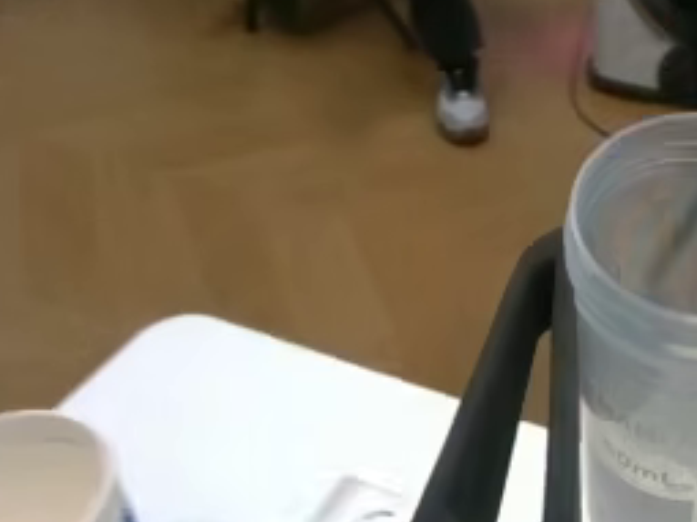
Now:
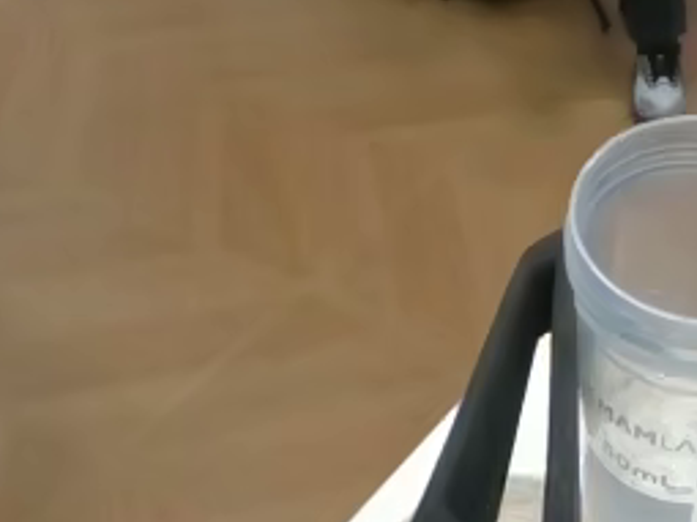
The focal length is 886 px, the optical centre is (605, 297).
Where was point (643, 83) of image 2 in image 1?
[444, 98]
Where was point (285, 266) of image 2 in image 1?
[91, 307]
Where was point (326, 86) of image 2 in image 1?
[130, 125]
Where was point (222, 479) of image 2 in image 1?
hidden
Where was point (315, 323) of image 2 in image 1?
hidden
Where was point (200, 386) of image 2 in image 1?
hidden
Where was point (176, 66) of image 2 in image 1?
out of view
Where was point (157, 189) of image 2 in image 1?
out of view
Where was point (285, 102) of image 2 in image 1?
[87, 145]
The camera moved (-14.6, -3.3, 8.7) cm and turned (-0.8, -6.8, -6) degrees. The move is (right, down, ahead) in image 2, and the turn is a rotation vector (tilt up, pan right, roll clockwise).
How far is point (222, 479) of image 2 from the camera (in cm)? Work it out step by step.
Match in image 1: hidden, so can't triangulate
Estimated depth ≈ 119.8 cm
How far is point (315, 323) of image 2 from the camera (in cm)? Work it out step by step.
Match in image 1: hidden, so can't triangulate
Estimated depth ≈ 141.0 cm
